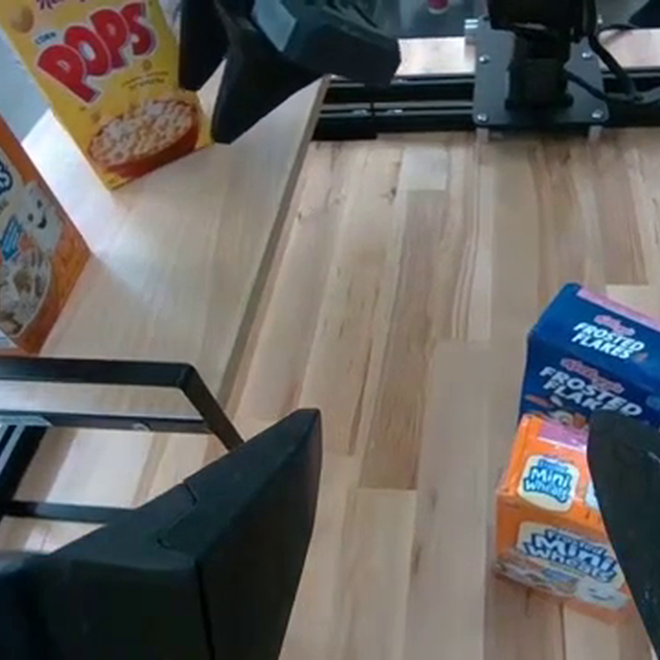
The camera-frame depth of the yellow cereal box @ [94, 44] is 301 millimeters.
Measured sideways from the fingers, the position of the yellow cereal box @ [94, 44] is 172 millimeters left.
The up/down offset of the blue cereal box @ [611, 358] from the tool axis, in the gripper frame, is 50 millimeters down.
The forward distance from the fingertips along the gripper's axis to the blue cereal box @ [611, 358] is 162 millimeters.
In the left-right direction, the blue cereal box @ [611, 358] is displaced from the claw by 84 millimeters right.
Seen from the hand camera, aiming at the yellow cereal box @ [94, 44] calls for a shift up.
